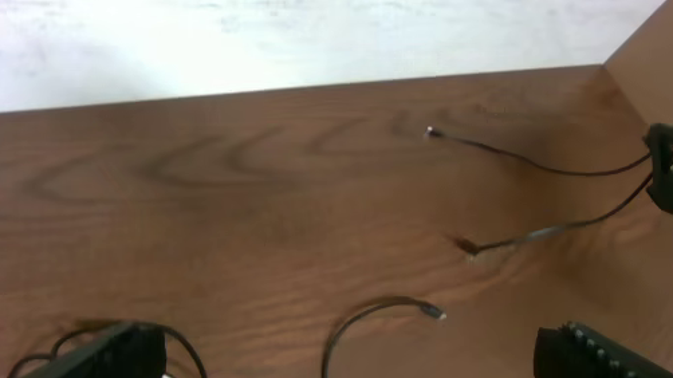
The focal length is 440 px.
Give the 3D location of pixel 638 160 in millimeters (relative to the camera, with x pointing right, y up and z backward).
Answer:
(547, 52, -762)

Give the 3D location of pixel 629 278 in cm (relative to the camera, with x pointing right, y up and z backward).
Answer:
(43.0, -13.1, -61.6)

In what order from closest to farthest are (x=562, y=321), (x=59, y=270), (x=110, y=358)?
(x=110, y=358) → (x=59, y=270) → (x=562, y=321)

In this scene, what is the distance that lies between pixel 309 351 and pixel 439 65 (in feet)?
1.592

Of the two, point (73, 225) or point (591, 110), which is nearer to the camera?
point (73, 225)

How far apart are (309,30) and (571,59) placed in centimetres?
57.5

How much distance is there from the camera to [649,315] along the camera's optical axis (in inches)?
23.23

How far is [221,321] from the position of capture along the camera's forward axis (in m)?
0.443

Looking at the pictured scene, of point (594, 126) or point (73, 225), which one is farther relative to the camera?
point (594, 126)

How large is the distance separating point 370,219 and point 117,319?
29.7cm

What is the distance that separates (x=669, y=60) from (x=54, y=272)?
3.286 ft

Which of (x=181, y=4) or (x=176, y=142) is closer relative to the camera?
(x=181, y=4)

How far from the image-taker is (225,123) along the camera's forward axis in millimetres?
564

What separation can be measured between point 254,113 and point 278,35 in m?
0.108

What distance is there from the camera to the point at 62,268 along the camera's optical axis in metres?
0.430

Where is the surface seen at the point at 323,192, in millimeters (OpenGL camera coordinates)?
(-16, -4, -551)

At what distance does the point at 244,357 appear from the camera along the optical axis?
43.2 centimetres

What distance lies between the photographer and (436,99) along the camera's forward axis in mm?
695

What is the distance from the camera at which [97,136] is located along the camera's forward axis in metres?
0.510

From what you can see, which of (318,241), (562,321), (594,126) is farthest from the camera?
(594,126)

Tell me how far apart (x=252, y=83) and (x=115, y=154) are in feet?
0.633

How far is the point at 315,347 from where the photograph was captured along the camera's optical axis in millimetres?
453

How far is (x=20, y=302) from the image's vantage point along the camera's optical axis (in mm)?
407
